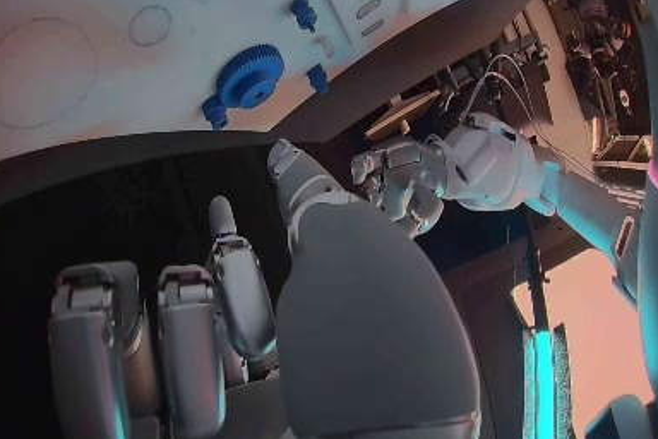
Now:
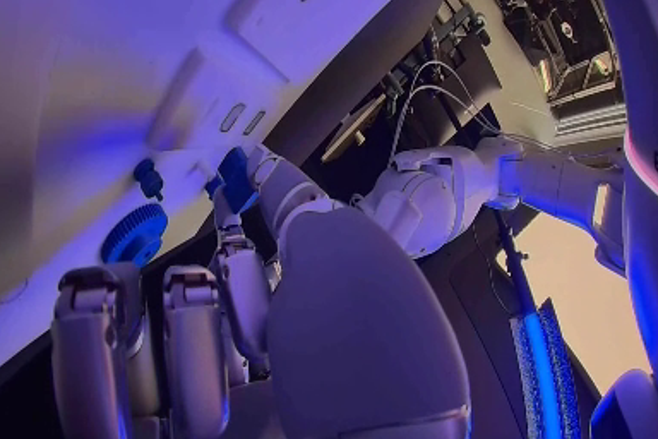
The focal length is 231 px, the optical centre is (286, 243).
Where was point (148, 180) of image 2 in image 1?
[306, 12]
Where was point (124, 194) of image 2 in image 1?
[274, 18]
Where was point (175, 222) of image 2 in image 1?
[271, 96]
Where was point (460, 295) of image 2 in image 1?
[468, 314]
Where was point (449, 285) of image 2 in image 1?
[460, 301]
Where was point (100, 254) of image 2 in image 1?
[219, 72]
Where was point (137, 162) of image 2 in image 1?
out of view
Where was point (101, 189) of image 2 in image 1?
out of view
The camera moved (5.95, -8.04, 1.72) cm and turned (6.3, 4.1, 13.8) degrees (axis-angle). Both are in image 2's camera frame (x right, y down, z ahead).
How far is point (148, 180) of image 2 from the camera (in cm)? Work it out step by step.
Match in image 1: (306, 12)
Lens distortion: too large to triangulate
Depth by eye ~ 12.4 cm
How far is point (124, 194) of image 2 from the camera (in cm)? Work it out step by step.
Match in image 1: (274, 18)
Lens distortion: too large to triangulate
Depth by eye ~ 12.8 cm
